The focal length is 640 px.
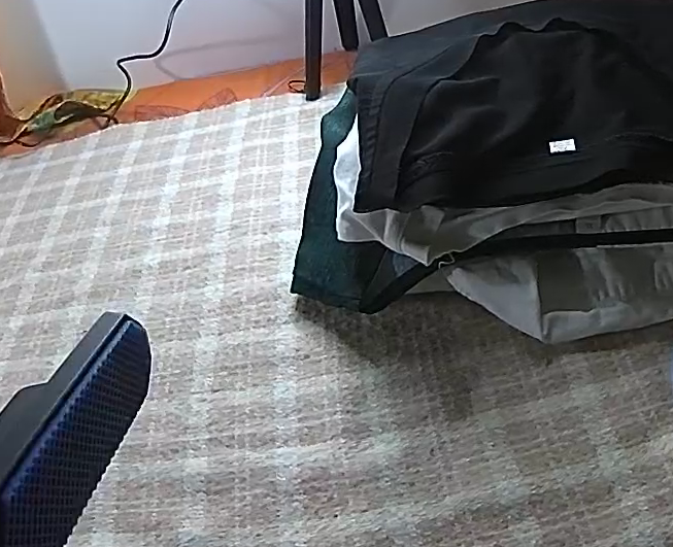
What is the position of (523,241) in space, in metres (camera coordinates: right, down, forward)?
(0.096, -0.015, 0.318)

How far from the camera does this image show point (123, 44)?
58.4 cm

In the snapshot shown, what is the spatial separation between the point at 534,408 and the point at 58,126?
52.4cm

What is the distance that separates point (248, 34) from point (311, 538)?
1.578 feet

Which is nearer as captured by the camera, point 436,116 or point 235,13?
point 436,116

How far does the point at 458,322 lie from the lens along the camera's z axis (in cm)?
33.3

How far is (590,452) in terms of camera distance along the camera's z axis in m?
0.264

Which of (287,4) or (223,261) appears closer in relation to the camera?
(223,261)

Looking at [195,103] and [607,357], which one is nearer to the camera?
[607,357]

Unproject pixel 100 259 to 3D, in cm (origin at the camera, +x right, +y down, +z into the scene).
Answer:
(-16.7, -0.5, 42.9)

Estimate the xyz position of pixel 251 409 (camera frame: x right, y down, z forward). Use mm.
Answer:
(-44, 71, 320)

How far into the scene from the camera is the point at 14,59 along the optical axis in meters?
0.584

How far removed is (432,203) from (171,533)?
0.205 meters

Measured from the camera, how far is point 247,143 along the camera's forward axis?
50.3 cm

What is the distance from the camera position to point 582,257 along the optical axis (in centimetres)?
31.7

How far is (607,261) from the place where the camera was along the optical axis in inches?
12.31

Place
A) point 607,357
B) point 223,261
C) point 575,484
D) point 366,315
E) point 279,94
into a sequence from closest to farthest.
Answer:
point 575,484 < point 607,357 < point 366,315 < point 223,261 < point 279,94

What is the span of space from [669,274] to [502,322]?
0.093 meters

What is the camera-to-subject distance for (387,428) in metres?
0.298

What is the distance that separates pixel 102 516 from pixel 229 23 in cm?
46.6

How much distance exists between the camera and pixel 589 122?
31.0 centimetres

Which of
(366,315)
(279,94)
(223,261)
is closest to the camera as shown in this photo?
(366,315)

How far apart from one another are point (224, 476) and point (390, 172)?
0.167 metres
